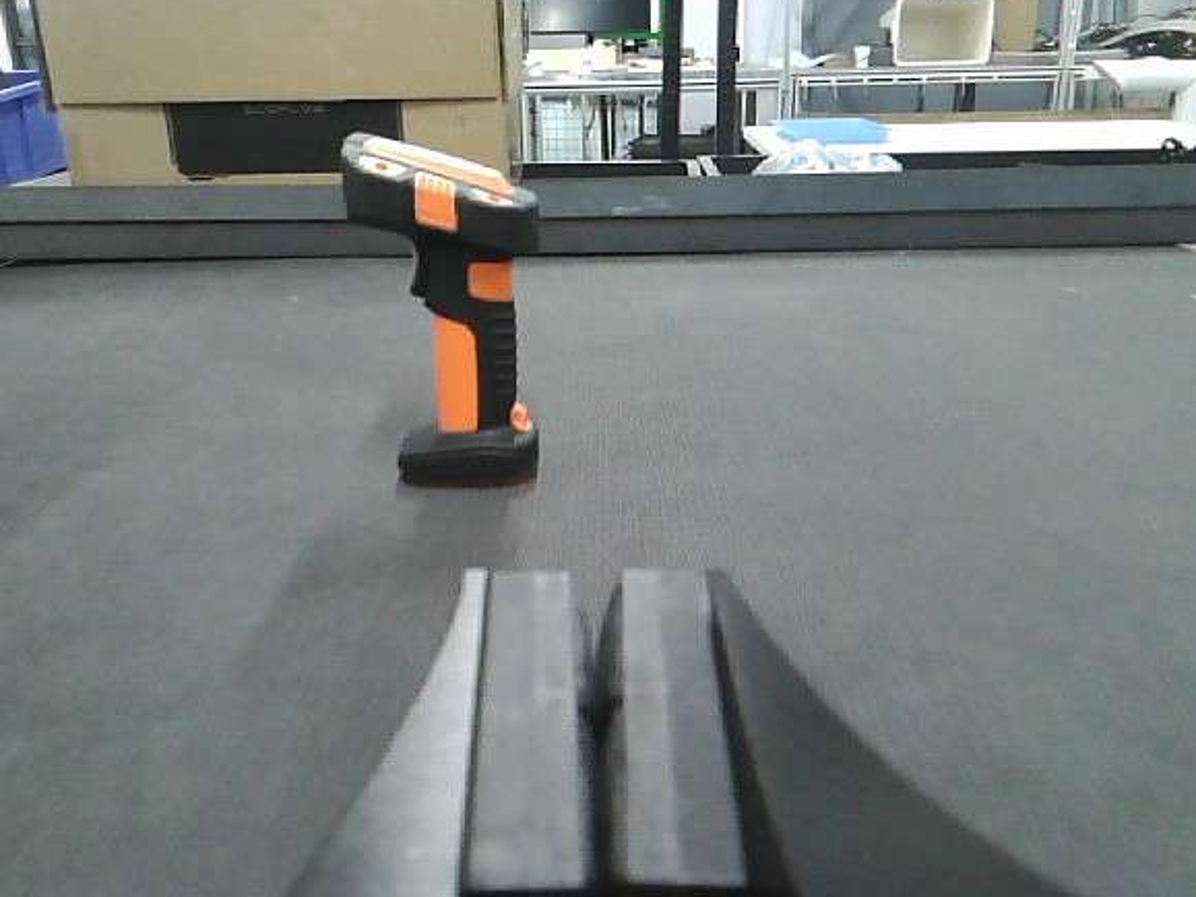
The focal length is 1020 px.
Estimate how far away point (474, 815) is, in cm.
8.0
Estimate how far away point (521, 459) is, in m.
0.530
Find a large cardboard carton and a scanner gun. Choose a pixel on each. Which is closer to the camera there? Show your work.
Large cardboard carton: pixel (267, 40), depth ~ 97.7 cm
Scanner gun: pixel (476, 348), depth ~ 50.3 cm
Depths: 50.3 < 97.7
Closer: scanner gun
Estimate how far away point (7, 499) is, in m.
0.544
